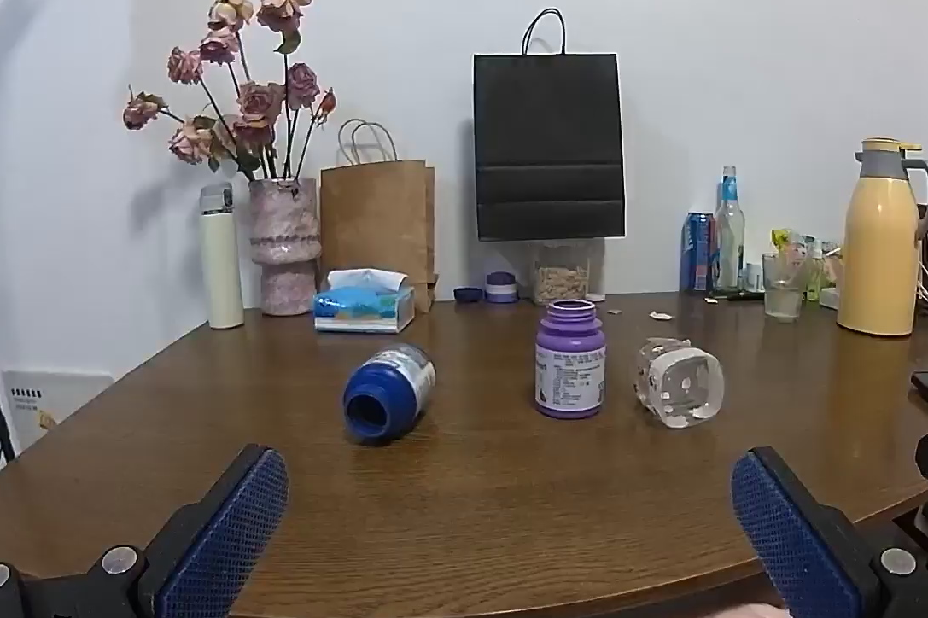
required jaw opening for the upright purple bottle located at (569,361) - 0.06 metres
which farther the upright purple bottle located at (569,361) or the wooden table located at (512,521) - the upright purple bottle
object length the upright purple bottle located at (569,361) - 0.11 metres
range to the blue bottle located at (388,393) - 0.40 metres
